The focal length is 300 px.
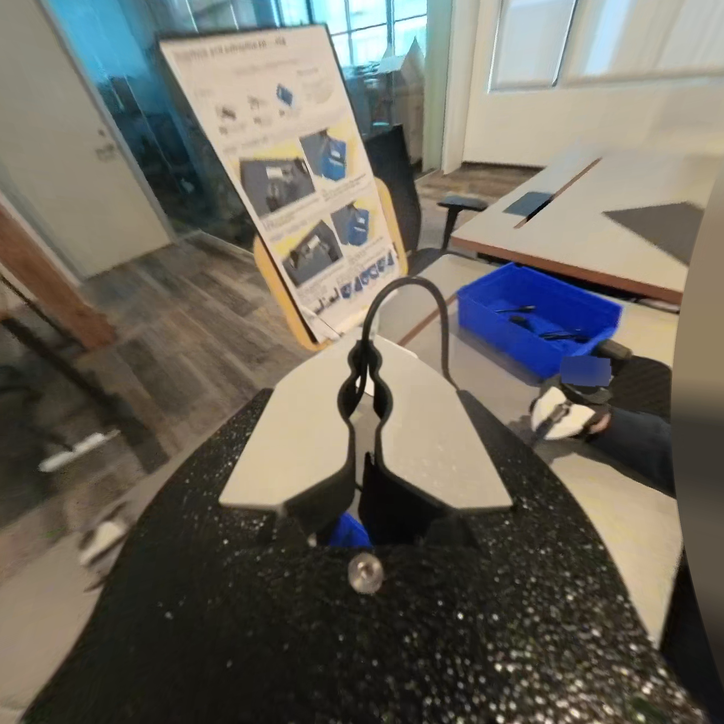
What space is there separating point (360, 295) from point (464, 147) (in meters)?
4.510

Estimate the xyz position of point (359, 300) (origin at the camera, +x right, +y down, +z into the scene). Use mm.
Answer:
(-5, -129, 638)

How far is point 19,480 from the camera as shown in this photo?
145.9 centimetres

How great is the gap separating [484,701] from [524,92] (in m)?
4.772

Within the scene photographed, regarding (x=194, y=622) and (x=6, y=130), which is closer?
(x=194, y=622)

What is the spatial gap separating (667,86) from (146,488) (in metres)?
4.583

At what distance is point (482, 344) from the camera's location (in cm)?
76.8

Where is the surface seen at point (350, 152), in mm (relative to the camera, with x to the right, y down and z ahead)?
(-21, -384, 558)

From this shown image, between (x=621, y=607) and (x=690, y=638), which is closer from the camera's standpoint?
(x=621, y=607)

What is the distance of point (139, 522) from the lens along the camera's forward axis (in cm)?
6.1

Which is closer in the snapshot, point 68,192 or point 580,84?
point 68,192

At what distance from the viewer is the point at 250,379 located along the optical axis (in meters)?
1.758

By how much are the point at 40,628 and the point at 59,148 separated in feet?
11.774

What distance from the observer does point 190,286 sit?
2628 mm

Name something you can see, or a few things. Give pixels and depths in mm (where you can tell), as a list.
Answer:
- thin black USB cable (407, 281)
- blue bin (536, 313): 816 mm
- poster board (282, 164): 477 mm

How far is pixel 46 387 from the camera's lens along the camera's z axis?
1.909 meters

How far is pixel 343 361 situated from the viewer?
0.360 ft

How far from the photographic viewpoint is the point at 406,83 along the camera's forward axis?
3.439 meters
